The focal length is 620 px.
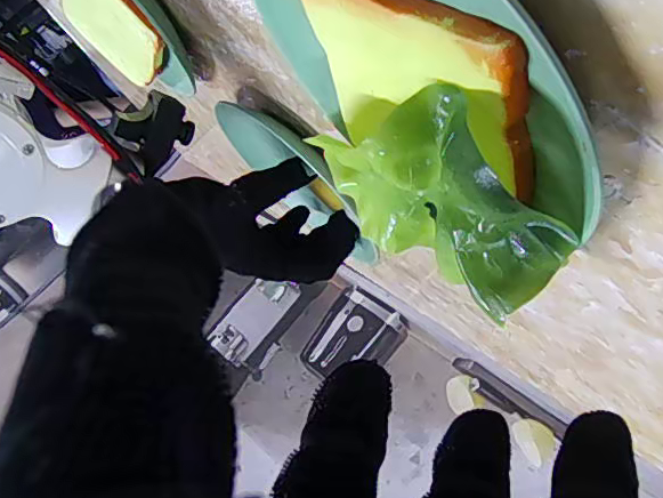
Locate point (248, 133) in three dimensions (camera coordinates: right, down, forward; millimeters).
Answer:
(-65, -92, 520)

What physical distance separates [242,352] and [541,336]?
0.430 metres

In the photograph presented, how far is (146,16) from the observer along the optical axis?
0.466m

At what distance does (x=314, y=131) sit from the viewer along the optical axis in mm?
444

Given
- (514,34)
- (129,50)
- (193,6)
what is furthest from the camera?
(129,50)

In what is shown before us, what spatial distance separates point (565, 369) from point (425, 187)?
245mm

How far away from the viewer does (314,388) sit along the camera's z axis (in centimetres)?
69.2

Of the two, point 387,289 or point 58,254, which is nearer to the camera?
point 387,289

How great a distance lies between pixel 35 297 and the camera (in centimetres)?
91.0

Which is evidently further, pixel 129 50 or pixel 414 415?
pixel 414 415

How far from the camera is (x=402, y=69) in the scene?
0.244 m

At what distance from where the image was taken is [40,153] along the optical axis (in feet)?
1.275

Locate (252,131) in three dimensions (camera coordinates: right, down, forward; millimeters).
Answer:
(-60, -91, 511)

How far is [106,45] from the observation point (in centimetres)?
58.4

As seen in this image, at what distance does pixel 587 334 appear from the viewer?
0.357 m

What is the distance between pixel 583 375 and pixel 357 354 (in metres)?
0.314

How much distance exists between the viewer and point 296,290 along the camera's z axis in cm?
77.1

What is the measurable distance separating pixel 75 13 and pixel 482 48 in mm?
475

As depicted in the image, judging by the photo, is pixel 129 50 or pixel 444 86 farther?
pixel 129 50

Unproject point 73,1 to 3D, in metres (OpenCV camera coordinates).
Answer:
(-0.211, -0.203, 0.556)

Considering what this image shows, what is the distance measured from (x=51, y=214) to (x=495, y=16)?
30.6 centimetres

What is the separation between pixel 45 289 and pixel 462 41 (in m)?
0.842

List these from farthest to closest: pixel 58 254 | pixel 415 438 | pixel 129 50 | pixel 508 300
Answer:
pixel 58 254
pixel 415 438
pixel 129 50
pixel 508 300
